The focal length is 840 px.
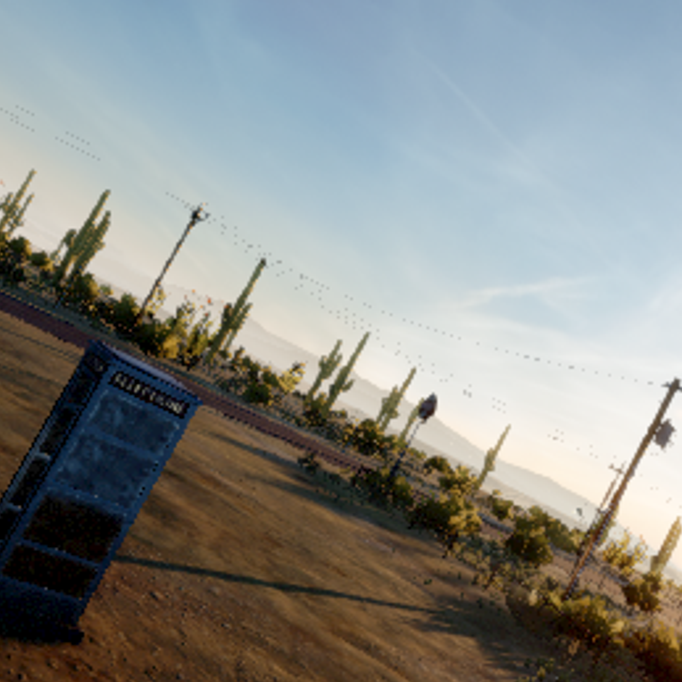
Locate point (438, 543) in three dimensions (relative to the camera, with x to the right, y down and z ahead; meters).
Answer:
(3.67, 7.49, 30.15)

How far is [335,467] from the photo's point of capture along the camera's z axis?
124 ft

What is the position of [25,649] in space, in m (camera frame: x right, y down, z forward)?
(-2.85, 2.86, 7.91)

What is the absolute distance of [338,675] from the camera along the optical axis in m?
11.5

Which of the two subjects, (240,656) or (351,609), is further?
(351,609)

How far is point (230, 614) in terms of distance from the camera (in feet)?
38.5

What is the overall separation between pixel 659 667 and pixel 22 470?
21428 millimetres

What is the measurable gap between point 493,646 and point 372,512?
38.1 feet

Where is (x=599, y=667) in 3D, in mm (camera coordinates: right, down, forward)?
(6990, 8832, 21669)

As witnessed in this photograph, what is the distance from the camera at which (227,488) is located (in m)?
20.2

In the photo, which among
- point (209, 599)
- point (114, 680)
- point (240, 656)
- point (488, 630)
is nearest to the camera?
point (114, 680)

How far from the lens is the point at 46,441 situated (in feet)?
29.8

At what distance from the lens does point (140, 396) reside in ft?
27.7

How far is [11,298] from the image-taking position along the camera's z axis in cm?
3746

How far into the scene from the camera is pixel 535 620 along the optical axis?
21634mm

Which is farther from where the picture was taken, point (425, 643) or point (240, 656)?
point (425, 643)

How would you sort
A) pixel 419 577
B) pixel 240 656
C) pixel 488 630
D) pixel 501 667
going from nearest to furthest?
1. pixel 240 656
2. pixel 501 667
3. pixel 488 630
4. pixel 419 577

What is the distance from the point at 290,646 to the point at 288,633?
1.79ft

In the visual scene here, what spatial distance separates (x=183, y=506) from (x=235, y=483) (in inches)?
201

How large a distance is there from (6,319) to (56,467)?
22.8 metres

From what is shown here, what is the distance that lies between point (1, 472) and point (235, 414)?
2379cm

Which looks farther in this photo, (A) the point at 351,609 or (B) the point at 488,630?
(B) the point at 488,630

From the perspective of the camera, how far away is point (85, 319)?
46.9m
